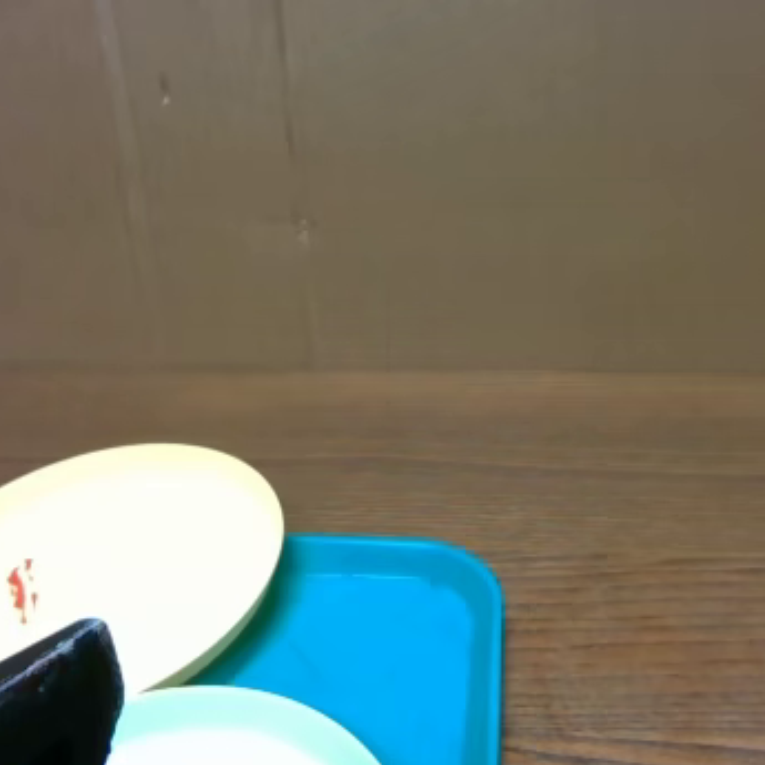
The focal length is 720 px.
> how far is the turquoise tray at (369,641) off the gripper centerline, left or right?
Left 4.4 cm
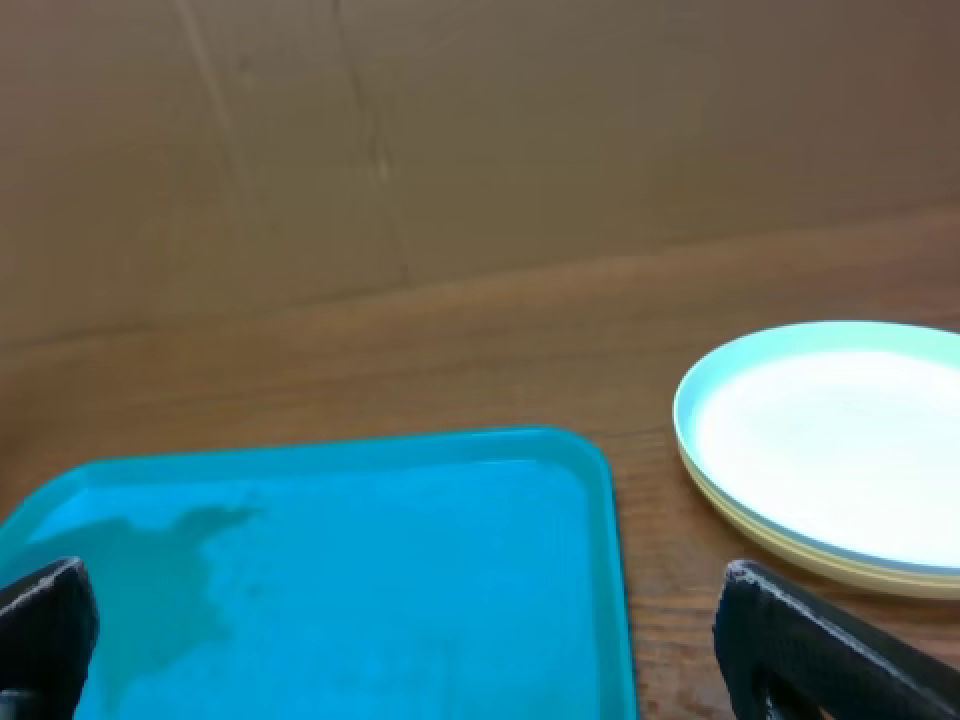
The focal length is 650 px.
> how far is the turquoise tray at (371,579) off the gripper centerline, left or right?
Left 1.8 cm
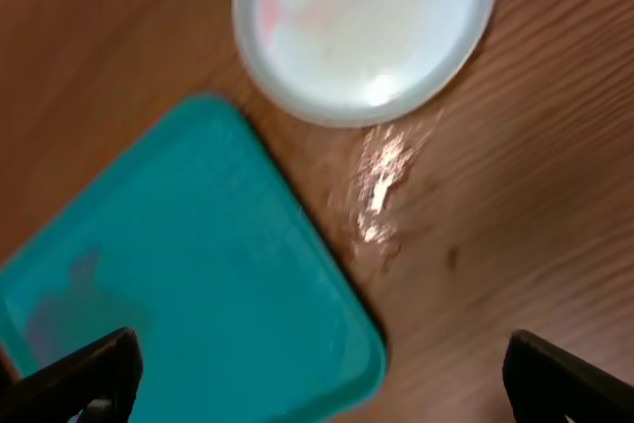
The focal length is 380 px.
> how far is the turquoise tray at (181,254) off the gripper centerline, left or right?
Left 13.6 cm
